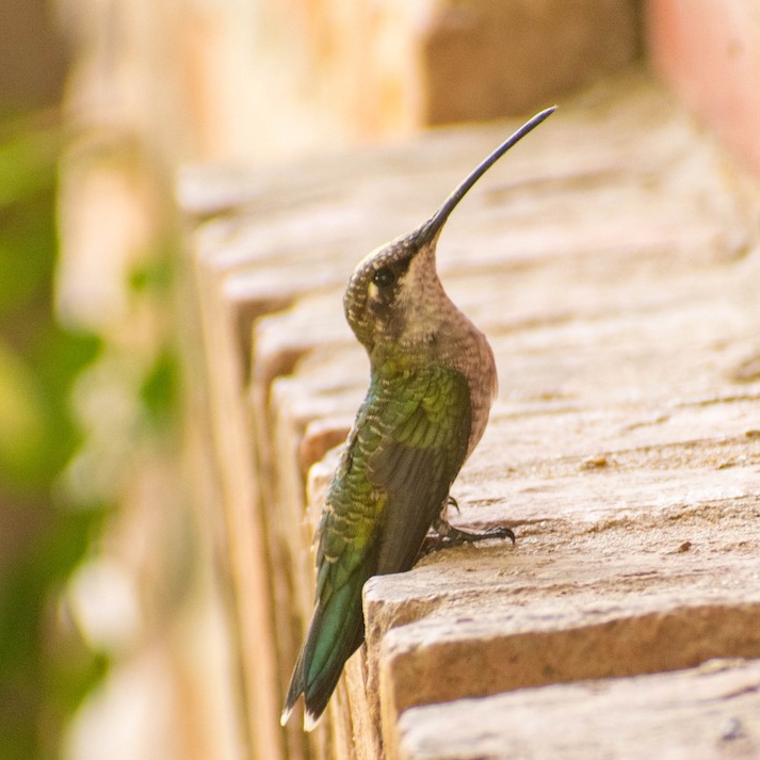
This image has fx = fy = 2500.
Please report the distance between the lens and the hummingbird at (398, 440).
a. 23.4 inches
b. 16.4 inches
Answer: b
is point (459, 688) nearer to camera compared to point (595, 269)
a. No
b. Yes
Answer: b
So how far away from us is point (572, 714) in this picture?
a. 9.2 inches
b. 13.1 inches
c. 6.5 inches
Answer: b
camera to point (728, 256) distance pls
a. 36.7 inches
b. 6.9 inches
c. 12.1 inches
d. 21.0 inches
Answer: d
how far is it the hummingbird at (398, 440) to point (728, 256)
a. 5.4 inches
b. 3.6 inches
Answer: a
